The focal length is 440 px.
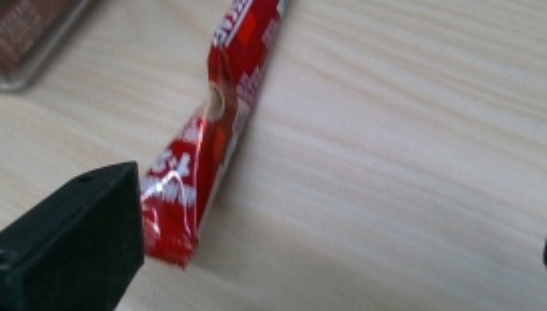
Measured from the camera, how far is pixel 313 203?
14.4 cm

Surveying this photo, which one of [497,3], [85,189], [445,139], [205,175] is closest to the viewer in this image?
[85,189]

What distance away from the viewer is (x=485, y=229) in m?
0.136

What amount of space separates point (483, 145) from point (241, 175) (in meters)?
0.085

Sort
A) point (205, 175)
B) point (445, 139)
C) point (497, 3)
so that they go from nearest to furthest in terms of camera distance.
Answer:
1. point (205, 175)
2. point (445, 139)
3. point (497, 3)

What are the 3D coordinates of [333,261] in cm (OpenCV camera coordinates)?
(1.9, 3.3, 13.5)

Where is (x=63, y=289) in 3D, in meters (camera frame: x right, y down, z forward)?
(-0.030, 0.019, 0.064)

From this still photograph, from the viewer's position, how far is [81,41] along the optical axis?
18.2cm

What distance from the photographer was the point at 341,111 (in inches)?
6.25

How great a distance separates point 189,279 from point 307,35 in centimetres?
10.4

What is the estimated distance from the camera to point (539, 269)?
0.423ft

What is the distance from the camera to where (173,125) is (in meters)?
0.161

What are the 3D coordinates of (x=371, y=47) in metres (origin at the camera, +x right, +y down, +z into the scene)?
(0.040, -0.043, 0.172)

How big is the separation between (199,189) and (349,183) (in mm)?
51

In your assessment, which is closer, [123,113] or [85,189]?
[85,189]

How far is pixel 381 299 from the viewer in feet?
0.423

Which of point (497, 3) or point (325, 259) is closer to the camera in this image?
point (325, 259)

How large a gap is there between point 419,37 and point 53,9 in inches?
5.62

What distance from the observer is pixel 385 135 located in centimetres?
15.3

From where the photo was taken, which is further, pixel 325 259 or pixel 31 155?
pixel 31 155

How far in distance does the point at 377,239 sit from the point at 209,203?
54 mm

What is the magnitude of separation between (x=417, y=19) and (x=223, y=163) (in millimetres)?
105

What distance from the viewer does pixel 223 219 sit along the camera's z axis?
14.3 cm
